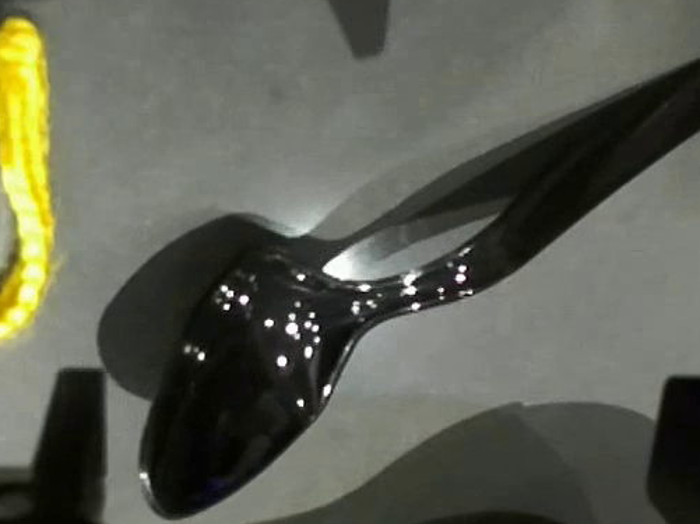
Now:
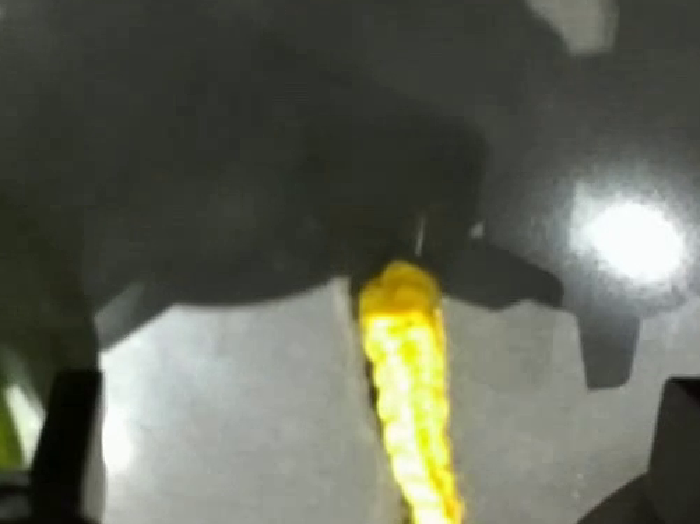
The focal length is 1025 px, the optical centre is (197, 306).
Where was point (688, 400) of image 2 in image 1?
on the gripper
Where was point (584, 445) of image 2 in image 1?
[152, 197]
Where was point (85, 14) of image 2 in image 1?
out of view
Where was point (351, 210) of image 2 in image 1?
out of view
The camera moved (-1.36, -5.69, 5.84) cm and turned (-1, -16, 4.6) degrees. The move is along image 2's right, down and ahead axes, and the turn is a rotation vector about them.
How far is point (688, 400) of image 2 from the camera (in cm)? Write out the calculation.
In image 1: it moves with the camera, so can't triangulate
Estimated depth ≈ 15.1 cm
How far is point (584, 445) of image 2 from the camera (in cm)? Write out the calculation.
In image 1: (152, 197)
Lens distortion: small
Corrected for the turn = (152, 197) rotated by (1, 16, -4.6) degrees = (433, 168)
Disparity in y = 168 − 445 = -277 px
Pixels from centre = 168 − 306 = -138 px
Depth = (focal length × move down − pixels from centre × move ahead) ÷ disparity = (1025 × (-5.69) − (-138) × 5.84) ÷ (-277) = (-5832.25 − (-805.92)) ÷ (-277) = -5026.33 ÷ (-277) = 18.1 cm
